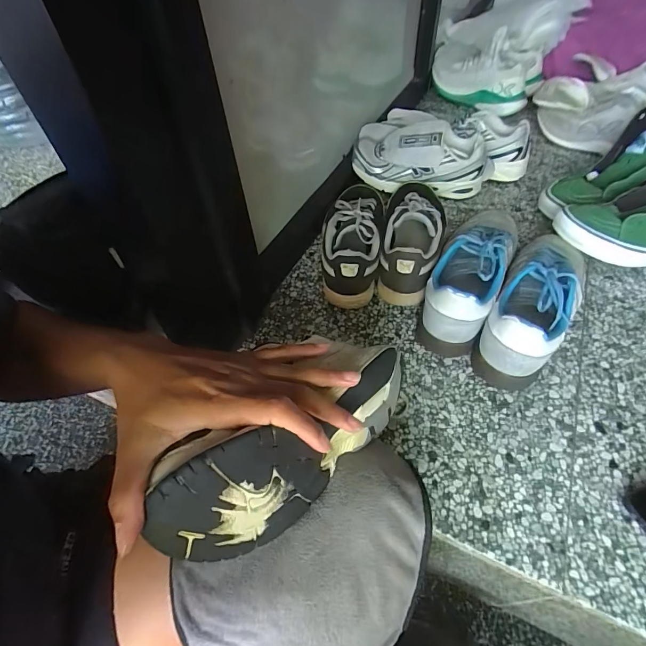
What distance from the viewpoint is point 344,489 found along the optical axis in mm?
300

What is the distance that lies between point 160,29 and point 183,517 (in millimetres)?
331

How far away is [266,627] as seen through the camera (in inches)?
11.50

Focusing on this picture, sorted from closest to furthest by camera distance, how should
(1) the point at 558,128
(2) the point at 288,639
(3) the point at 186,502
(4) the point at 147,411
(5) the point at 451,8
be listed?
1. (3) the point at 186,502
2. (4) the point at 147,411
3. (2) the point at 288,639
4. (1) the point at 558,128
5. (5) the point at 451,8

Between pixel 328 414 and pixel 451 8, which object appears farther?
pixel 451 8

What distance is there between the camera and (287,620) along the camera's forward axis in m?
0.284

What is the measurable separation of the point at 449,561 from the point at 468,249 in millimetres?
381

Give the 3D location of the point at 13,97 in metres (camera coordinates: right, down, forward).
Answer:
(-0.681, -0.495, 0.823)

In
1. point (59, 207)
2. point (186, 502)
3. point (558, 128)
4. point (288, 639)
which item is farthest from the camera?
point (558, 128)

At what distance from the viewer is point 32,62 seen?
243 mm

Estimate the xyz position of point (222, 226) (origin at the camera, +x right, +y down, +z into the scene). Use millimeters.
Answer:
(-110, -106, 412)

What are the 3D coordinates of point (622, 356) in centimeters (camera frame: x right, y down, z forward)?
(38.5, 4.4, 48.3)

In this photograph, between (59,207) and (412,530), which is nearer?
(412,530)

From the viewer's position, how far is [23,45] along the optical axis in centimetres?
23.6

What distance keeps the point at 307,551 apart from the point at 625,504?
0.325 meters

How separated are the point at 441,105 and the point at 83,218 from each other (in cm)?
90.6

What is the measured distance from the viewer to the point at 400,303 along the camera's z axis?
1.770 ft

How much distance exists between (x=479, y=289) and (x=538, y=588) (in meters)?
0.314

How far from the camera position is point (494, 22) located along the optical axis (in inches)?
39.91

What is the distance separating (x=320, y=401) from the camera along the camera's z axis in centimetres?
27.4

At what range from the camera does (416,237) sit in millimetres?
604

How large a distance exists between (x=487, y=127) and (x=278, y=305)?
50.5cm

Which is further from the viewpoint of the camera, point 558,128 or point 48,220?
point 558,128
